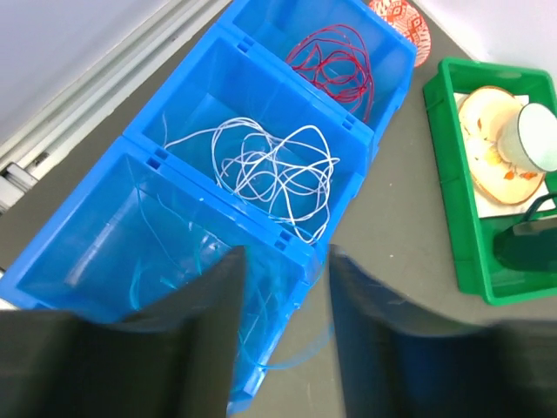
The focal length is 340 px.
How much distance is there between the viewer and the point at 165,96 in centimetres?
31.0

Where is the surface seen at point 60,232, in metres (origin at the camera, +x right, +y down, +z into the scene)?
(-0.176, 0.018, 0.266)

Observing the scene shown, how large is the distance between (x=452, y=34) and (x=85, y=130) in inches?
25.30

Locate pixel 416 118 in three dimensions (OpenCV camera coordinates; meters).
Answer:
(0.218, -0.148, 0.553)

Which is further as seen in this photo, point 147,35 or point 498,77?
point 498,77

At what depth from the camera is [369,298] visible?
3.43 inches

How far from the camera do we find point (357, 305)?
8.3 centimetres

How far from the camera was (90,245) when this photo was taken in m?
0.362

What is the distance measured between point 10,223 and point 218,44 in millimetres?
285

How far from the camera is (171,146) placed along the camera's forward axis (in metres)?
0.413

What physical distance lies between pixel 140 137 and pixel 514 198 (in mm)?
567

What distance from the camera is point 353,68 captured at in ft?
1.588

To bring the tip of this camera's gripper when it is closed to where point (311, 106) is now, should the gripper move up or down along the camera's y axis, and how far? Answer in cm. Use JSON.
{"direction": "up", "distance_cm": 13.0}

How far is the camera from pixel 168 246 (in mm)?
391

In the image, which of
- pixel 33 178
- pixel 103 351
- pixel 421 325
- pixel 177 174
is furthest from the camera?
pixel 33 178

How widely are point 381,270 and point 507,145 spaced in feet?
0.942

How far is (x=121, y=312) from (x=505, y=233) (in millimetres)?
559

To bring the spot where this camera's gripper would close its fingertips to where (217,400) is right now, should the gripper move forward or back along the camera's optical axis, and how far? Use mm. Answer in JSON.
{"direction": "back", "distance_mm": 64}

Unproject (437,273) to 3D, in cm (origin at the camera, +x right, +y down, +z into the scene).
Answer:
(23.2, 9.7, 50.8)

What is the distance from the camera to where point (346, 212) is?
0.478 metres

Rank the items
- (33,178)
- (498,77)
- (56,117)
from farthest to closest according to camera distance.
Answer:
(498,77), (56,117), (33,178)

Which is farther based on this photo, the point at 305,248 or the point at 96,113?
the point at 96,113

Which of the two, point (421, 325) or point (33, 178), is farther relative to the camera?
point (33, 178)

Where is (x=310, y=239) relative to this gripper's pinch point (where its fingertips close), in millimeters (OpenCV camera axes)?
(32, 16, 260)

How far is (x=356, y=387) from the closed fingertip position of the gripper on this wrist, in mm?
75

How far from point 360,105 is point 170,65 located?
0.275 m

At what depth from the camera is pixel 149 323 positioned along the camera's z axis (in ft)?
0.218
